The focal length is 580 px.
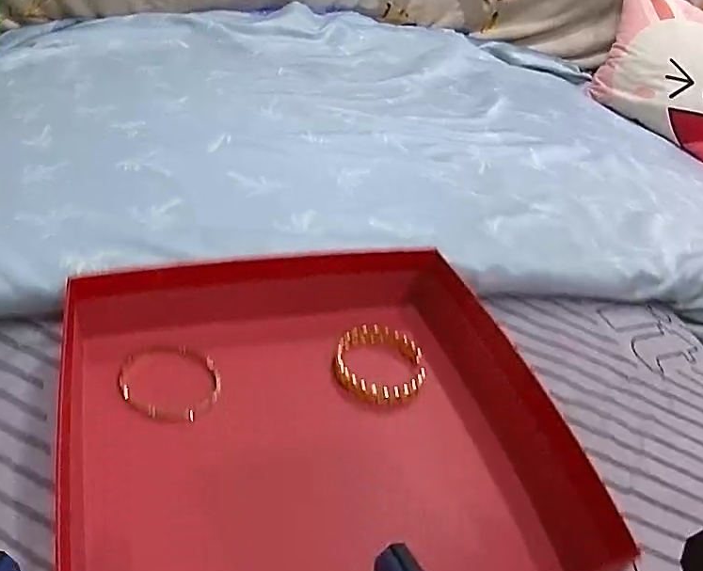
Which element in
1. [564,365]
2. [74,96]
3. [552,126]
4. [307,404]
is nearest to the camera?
[307,404]

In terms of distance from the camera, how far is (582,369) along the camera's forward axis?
39.3cm

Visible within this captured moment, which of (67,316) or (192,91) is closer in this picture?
(67,316)

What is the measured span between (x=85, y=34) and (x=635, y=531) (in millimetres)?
981

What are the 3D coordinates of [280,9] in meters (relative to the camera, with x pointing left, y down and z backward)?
(0.100, -0.525, -1.009)

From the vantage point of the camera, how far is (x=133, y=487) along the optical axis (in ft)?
0.83

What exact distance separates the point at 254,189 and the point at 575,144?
19.65 inches

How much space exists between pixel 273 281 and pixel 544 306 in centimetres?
22.2

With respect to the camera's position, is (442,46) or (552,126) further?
(442,46)

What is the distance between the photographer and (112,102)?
0.59 m

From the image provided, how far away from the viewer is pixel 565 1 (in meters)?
1.07

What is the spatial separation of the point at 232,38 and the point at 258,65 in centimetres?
13.8

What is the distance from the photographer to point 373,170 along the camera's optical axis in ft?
1.69

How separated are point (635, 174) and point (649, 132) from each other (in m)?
0.35

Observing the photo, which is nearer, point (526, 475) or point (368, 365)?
point (526, 475)

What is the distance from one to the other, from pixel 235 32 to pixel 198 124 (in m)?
0.42

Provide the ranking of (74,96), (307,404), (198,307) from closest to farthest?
(307,404), (198,307), (74,96)

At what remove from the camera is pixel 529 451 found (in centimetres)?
29.7

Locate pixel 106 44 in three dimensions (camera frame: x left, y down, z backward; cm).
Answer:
(35.5, -40.0, -80.8)

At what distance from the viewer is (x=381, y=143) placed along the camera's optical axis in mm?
571

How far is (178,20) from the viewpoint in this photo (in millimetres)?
908

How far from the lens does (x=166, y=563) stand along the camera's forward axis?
0.734 feet

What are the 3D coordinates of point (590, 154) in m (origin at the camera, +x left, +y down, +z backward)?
(-0.327, -0.183, -0.722)
